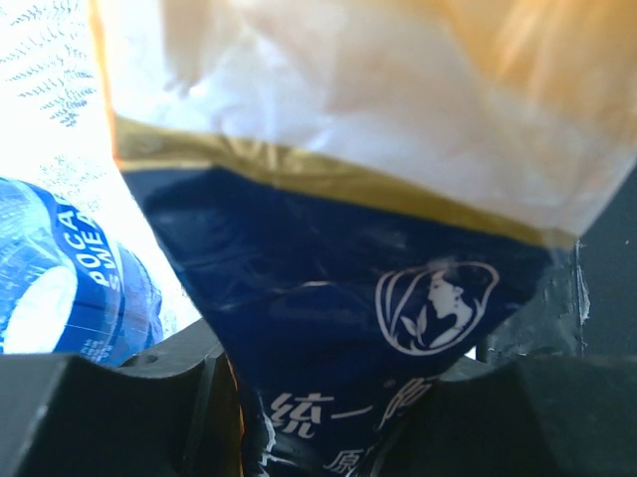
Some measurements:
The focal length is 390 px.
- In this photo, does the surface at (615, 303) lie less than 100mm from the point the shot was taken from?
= no
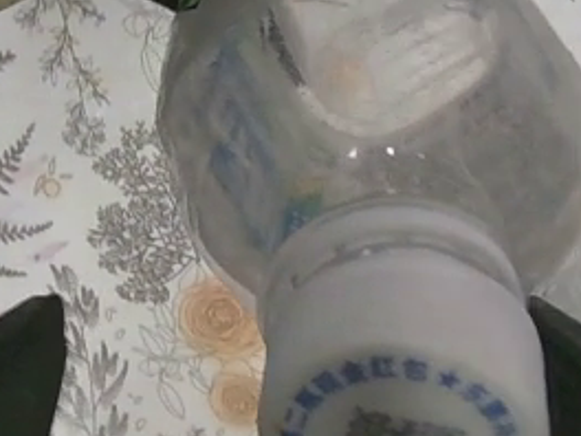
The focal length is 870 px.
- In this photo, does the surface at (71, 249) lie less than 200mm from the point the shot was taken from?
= no
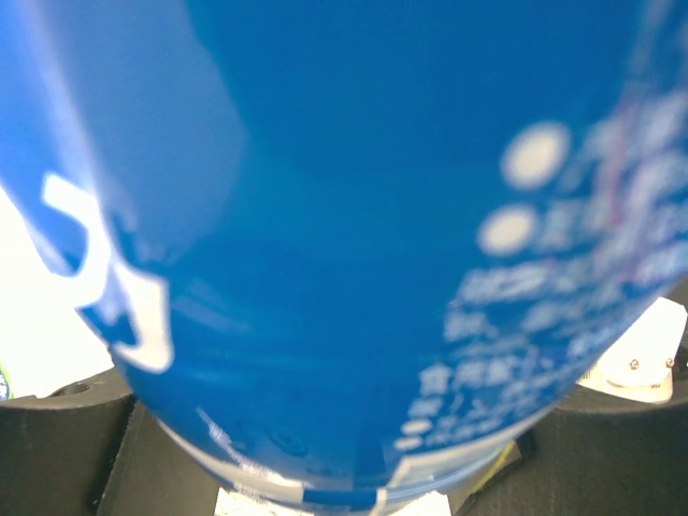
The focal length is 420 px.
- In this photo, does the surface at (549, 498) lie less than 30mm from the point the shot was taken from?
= no
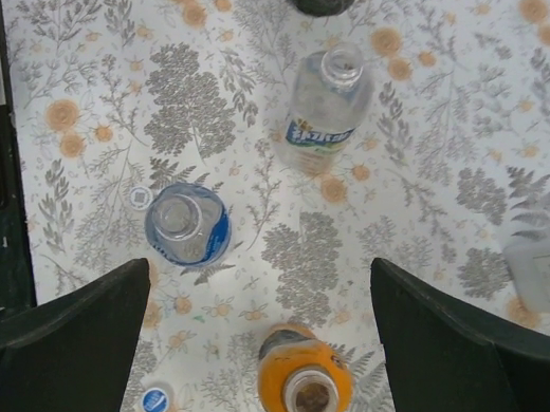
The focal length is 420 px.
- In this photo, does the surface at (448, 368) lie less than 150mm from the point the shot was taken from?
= yes
